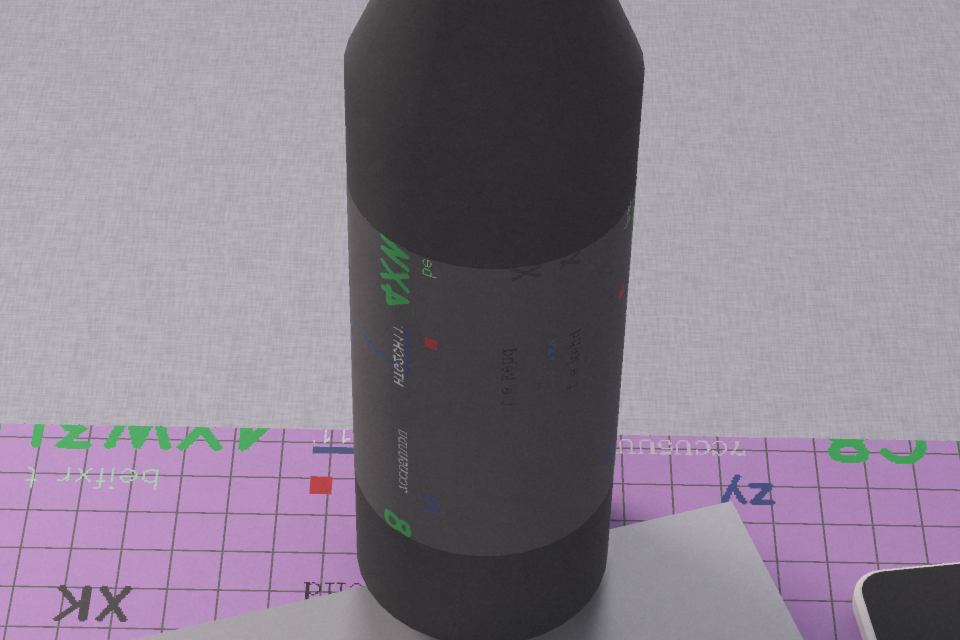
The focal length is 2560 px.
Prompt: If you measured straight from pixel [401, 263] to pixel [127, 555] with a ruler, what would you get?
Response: About 6.7 inches.

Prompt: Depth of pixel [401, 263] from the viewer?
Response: About 25.7 inches.

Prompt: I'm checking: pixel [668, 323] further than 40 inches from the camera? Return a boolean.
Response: True

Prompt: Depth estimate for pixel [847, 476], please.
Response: About 31.4 inches.

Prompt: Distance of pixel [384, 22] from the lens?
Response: About 24.5 inches.

